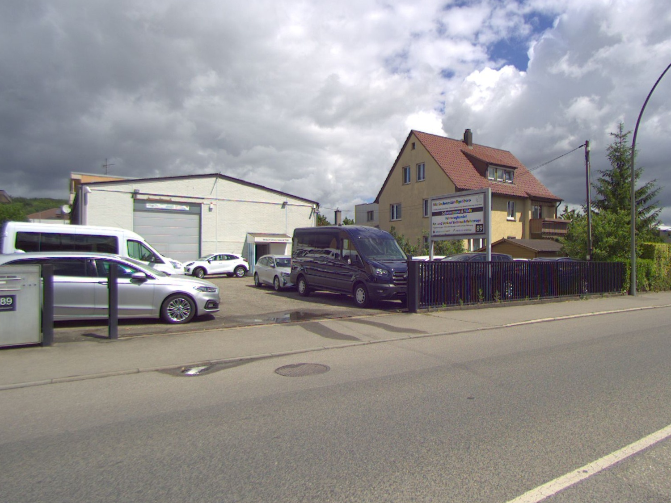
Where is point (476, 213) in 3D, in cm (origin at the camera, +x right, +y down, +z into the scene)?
(474, -123, 1449)

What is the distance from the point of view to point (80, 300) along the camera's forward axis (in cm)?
920

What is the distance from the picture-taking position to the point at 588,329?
903 cm

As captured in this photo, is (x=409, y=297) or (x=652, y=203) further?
(x=652, y=203)

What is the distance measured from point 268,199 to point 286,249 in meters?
3.69

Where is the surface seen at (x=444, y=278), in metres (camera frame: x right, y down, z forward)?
(3.12, 0.72, 12.37)

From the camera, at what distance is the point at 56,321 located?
9.20m

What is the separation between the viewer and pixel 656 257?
19.5 m

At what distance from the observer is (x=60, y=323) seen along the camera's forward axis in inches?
359

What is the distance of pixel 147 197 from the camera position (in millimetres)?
27929

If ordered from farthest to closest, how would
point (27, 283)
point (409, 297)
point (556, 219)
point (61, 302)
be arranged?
1. point (556, 219)
2. point (409, 297)
3. point (61, 302)
4. point (27, 283)

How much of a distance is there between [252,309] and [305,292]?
4.39 metres

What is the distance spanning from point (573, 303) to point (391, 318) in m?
6.95

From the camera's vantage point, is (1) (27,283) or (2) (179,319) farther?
(2) (179,319)

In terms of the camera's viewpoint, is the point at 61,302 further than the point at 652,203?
No

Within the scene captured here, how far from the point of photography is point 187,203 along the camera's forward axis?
29116 mm

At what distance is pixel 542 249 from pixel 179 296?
19.7 meters

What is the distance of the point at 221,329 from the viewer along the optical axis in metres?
8.79

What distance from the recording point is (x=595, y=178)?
26027mm

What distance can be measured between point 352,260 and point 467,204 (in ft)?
16.0

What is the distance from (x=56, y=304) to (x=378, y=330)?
6.44m

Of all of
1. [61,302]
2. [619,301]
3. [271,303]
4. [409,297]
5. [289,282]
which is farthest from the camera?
[289,282]

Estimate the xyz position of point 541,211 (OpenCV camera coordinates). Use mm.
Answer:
(17539, -3251, 36512)
